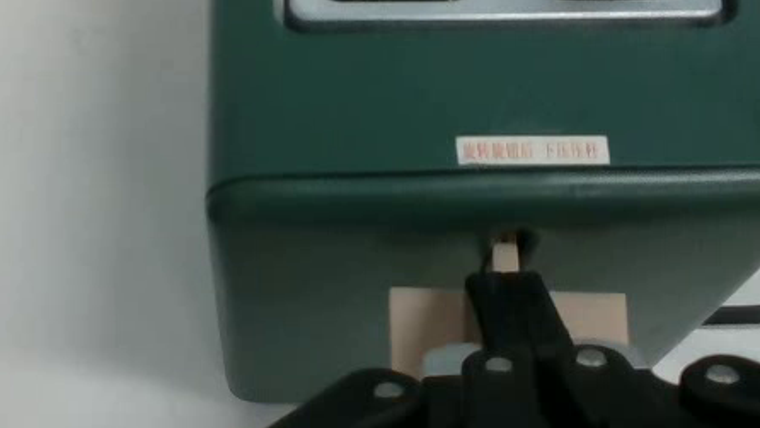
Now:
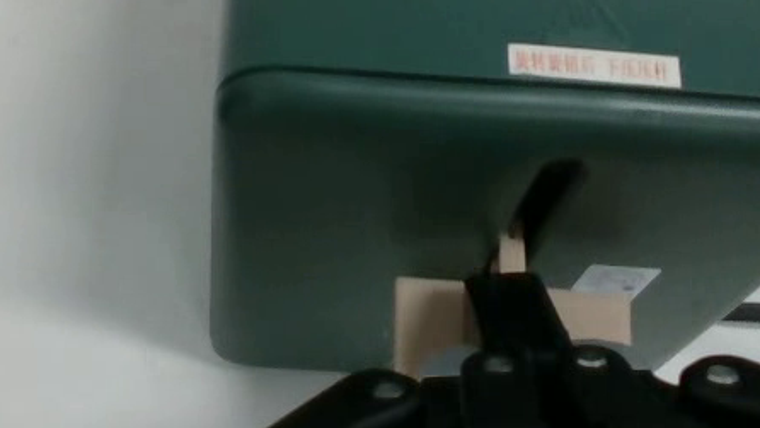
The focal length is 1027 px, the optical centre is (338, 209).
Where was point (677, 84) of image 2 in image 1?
[606, 160]
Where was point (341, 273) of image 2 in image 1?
[336, 328]
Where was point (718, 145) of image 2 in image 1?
[649, 210]
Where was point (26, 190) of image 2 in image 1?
[48, 255]
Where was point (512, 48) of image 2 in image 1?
[459, 141]
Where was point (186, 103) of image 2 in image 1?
[189, 160]
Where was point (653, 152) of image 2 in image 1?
[592, 220]
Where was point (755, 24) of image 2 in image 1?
[676, 98]
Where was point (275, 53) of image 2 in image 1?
[253, 164]
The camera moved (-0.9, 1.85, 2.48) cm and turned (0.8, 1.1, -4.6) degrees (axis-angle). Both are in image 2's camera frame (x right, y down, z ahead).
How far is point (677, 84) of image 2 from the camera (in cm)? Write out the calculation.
In image 1: (606, 160)
Lens distortion: small
Without the rotation = (606, 160) rotated by (-0.8, -1.1, 4.6) degrees = (587, 195)
Shift in y = 195 - 84 = 111 px
Pixels from centre = 195 - 209 = -14 px
Depth = (focal length * move down - pixels from centre * move ahead) / shift = (1027 * 1.85 - (-14) * 2.48) / 111 = (1899.95 - (-34.72)) / 111 = 1934.67 / 111 = 17.4 cm
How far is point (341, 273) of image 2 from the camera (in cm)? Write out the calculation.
In image 1: (336, 328)
Lens distortion: small
Without the rotation = (336, 328) rotated by (-0.8, -1.1, 4.6) degrees = (306, 341)
Shift in y = 341 - 273 = 68 px
Pixels from centre = 341 - 209 = 132 px
Depth = (focal length * move down - pixels from centre * move ahead) / shift = (1027 * 1.85 - 132 * 2.48) / 68 = (1899.95 - 327.36) / 68 = 1572.59 / 68 = 23.1 cm
